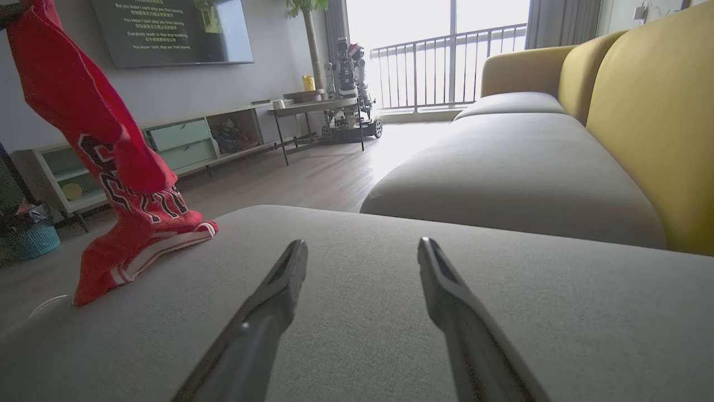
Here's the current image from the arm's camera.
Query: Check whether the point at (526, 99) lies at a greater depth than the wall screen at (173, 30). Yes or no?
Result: no
